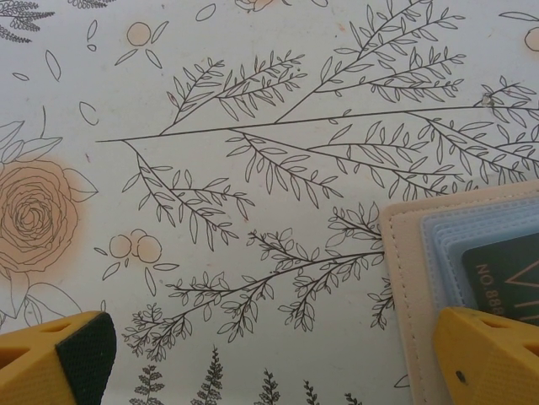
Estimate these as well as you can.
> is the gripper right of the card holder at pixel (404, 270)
No.
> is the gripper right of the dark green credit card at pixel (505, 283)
No.
